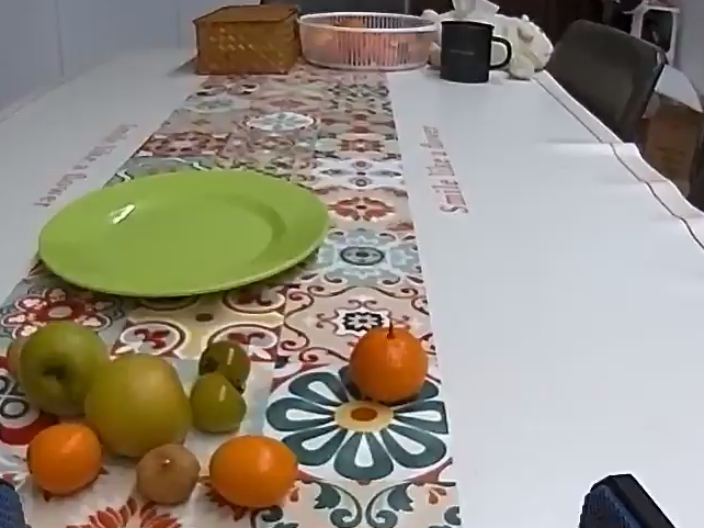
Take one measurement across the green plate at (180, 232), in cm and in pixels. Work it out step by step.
Actual size ≈ 21.6 cm
Edges: (38, 251), (327, 215)
Apparent size = sqrt((327 - 38)^2 + (251 - 215)^2) = 291 px
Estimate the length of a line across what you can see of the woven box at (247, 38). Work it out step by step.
Actual size ≈ 17.1 cm
Edges: (196, 40), (297, 37)
Apparent size = sqrt((297 - 196)^2 + (40 - 37)^2) = 101 px
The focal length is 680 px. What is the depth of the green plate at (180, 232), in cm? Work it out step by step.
Distance = focal length * actual size / apparent size = 680 * 21.6 / 291 = 50.5 cm
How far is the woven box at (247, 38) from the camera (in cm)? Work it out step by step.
Distance = focal length * actual size / apparent size = 680 * 17.1 / 101 = 115.1 cm
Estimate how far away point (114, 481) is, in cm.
29.5
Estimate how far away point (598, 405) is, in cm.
33.8
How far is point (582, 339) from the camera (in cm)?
39.4
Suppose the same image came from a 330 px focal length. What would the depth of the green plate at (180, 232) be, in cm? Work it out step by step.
Distance = focal length * actual size / apparent size = 330 * 21.6 / 291 = 24.5 cm
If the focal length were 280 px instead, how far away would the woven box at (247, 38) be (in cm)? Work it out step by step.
Distance = focal length * actual size / apparent size = 280 * 17.1 / 101 = 47.4 cm
